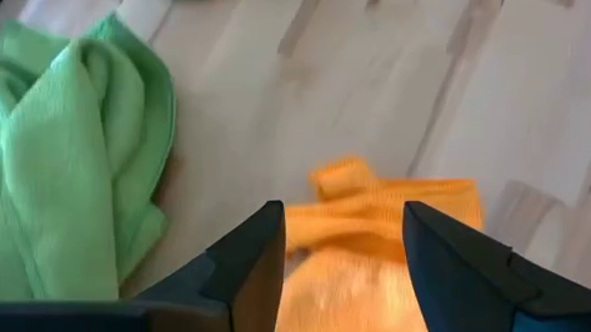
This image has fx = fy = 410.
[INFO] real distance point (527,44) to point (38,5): 37 cm
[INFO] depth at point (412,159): 26 cm
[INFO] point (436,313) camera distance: 9 cm
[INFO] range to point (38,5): 32 cm
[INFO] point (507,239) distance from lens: 25 cm
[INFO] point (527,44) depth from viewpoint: 27 cm
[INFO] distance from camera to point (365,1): 29 cm
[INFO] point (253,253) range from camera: 8 cm
